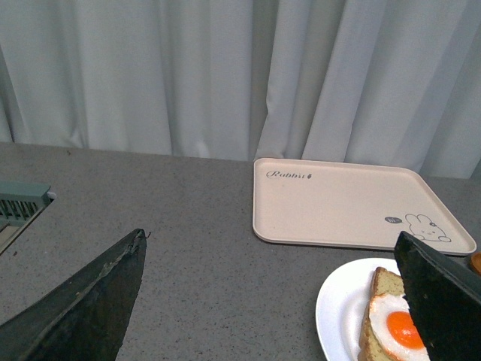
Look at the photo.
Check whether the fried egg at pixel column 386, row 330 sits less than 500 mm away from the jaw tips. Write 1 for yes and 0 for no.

1

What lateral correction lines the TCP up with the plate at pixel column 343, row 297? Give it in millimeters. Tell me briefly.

From here, 124 mm to the right.

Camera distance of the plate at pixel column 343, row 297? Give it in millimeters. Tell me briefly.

Roughly 386 mm.

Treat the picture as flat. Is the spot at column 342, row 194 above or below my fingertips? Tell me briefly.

In the picture, the spot at column 342, row 194 is above the fingertips.

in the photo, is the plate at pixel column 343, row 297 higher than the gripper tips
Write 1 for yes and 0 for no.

0.

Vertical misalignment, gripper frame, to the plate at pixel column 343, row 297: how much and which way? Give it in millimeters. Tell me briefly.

Nudge it 250 mm down.

